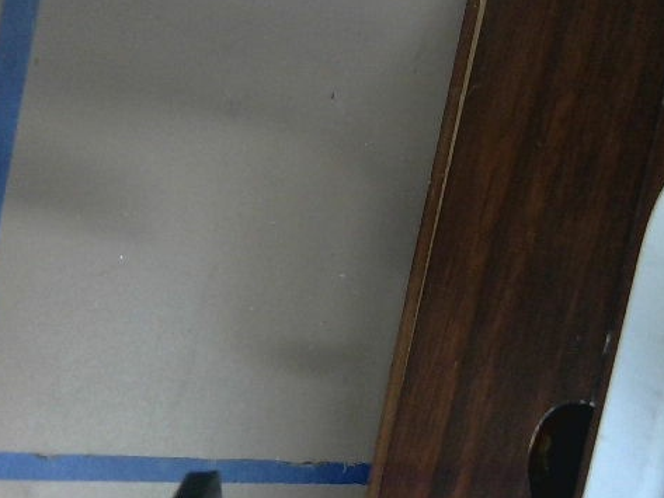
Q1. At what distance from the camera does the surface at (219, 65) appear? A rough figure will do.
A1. 24 cm

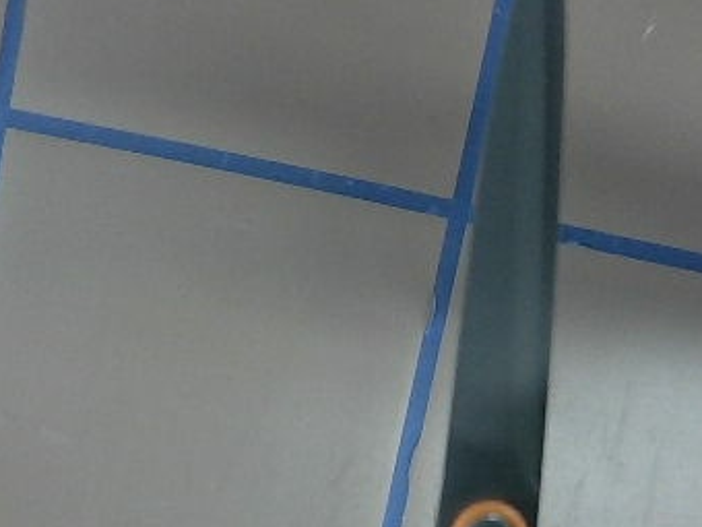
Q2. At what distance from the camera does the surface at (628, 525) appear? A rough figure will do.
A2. 49 cm

